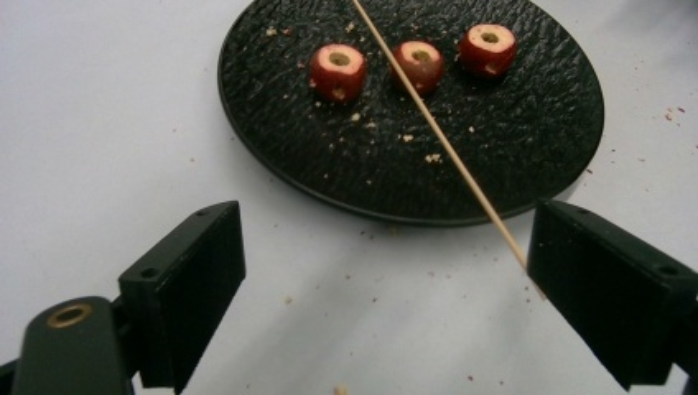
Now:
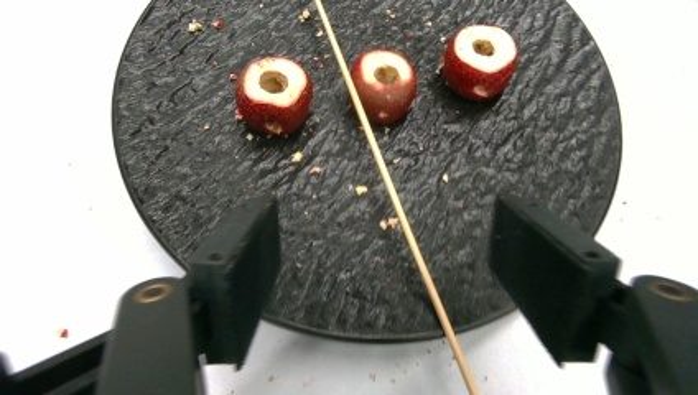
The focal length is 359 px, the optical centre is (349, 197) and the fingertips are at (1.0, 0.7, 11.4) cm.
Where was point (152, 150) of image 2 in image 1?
[248, 108]
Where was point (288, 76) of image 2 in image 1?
[349, 56]
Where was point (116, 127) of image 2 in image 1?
[221, 91]
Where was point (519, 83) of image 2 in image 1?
[518, 67]
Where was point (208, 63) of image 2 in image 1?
[282, 56]
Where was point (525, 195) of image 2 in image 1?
[535, 137]
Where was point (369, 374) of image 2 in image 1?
[428, 271]
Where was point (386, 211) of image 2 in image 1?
[429, 152]
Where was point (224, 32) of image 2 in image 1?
[292, 37]
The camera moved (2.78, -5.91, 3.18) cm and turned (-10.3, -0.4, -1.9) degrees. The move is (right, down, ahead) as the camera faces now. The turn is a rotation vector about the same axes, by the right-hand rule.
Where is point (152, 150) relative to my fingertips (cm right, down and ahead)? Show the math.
Match in image 1: (248, 108)
Lens distortion: small
Corrected for the turn = (248, 108) rotated by (10.3, 0.4, 1.9) degrees = (249, 32)
Shift in y = 32 - 150 = -118 px
Pixels from centre = 32 - 197 = -165 px
Depth = (focal length × move down - pixels from centre × move ahead) / shift = (359 × (-5.91) - (-165) × 3.18) / (-118) = (-2121.69 - (-524.7)) / (-118) = -1596.99 / (-118) = 13.5 cm
Right of the camera = (x - centre x) × depth / focal length = (152 - 349) × 13.5 / 359 = -7.4 cm
Down from the camera = (y - centre y) × depth / focal length = (150 - 197) × 13.5 / 359 = -1.8 cm
From the fingertips = (right, down, depth) - fingertips = (-7.4, -1.8, 13.5) - (1.0, 0.7, 11.4) = (-8.4, -2.5, 2.1) cm
Is that point where the fingertips would close? no
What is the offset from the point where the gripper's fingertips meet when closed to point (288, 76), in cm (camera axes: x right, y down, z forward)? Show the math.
Match in image 1: (349, 56)
Lens distortion: small
Corrected for the turn = (349, 56) rotated by (10.3, 0.4, 1.9) degrees = (358, -25)
Shift in y = -25 - 76 = -101 px
Pixels from centre = -25 - 197 = -222 px
Depth = (focal length × move down - pixels from centre × move ahead) / shift = (359 × (-5.91) - (-222) × 3.18) / (-101) = (-2121.69 - (-705.96)) / (-101) = -1415.73 / (-101) = 14.0 cm
Right of the camera = (x - centre x) × depth / focal length = (288 - 349) × 14.0 / 359 = -2.4 cm
Down from the camera = (y - centre y) × depth / focal length = (76 - 197) × 14.0 / 359 = -4.7 cm
From the fingertips = (right, down, depth) - fingertips = (-2.4, -4.7, 14.0) - (1.0, 0.7, 11.4) = (-3.4, -5.4, 2.6) cm
Is that point where the fingertips would close? no
